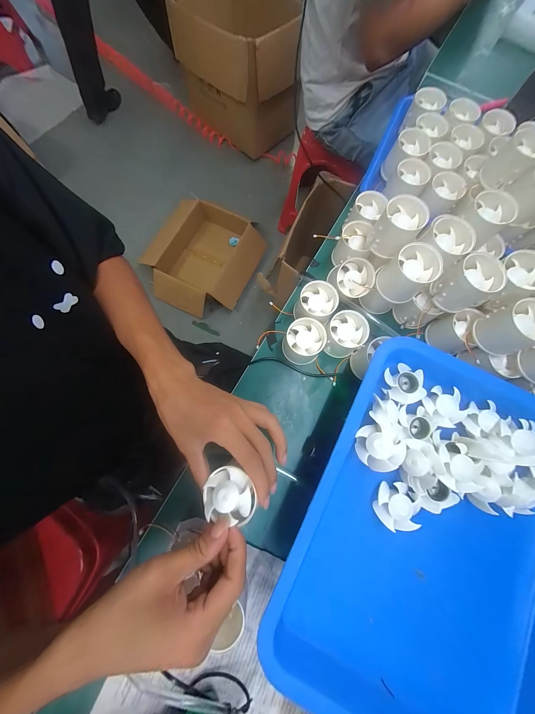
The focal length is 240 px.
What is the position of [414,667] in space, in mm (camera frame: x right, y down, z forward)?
(141, 296, 226)

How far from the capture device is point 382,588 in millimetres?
265

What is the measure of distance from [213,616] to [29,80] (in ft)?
8.124

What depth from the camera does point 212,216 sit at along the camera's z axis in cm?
116.9

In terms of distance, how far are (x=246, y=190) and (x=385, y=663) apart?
172.8 centimetres

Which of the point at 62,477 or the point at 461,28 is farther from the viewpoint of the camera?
the point at 461,28

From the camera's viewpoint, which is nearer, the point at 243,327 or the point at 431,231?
the point at 431,231

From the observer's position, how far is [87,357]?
0.374 m

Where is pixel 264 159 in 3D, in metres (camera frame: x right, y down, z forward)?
(-0.014, -1.102, 1.322)

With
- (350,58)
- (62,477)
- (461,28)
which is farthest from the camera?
(350,58)

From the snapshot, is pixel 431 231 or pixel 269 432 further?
pixel 431 231

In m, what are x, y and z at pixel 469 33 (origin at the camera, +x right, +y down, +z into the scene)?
(0.426, -0.681, 0.499)

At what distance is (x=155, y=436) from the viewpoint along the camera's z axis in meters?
0.417

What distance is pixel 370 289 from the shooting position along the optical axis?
319 mm

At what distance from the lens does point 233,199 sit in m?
1.426

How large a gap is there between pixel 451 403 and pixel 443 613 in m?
0.220

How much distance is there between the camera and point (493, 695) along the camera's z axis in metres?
0.209

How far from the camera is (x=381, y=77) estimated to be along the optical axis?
641mm

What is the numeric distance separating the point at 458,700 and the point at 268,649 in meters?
0.179

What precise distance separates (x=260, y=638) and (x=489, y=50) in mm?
1061

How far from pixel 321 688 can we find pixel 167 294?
114.3cm

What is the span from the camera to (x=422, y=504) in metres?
0.237

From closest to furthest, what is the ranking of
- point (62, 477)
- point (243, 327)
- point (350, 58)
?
point (62, 477), point (350, 58), point (243, 327)
